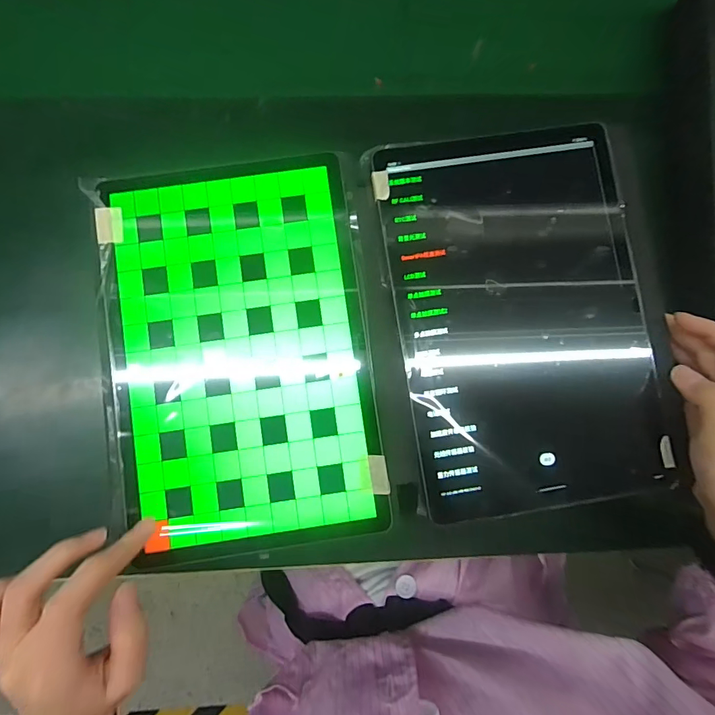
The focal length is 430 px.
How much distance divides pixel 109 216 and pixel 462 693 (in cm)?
37.4

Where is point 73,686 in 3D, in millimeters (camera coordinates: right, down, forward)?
(-141, 163, 212)

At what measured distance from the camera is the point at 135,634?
0.23m

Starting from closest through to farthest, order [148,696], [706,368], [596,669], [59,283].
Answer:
[596,669] < [706,368] < [59,283] < [148,696]

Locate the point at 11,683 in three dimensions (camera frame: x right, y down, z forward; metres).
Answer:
(-0.166, 0.157, 0.205)

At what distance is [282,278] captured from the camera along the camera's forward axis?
11.25 inches

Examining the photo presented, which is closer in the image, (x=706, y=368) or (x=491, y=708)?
(x=491, y=708)

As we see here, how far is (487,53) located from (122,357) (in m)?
0.40

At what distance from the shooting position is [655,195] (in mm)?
370

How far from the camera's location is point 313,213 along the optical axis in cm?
28.9

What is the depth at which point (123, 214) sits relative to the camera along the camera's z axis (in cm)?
28.7

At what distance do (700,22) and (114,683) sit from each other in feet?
2.03

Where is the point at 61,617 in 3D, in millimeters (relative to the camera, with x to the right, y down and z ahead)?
(-145, 127, 210)

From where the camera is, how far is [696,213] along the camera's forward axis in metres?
0.34

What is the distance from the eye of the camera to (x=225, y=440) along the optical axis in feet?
0.91

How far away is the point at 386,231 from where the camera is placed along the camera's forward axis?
0.955 ft

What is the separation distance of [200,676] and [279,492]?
1.01m

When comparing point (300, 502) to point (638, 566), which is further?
point (638, 566)

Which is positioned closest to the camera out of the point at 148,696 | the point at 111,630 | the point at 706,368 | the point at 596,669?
the point at 111,630

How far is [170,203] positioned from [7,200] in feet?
0.64

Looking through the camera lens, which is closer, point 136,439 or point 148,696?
point 136,439

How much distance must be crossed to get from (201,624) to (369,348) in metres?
1.02

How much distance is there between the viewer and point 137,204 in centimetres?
28.8
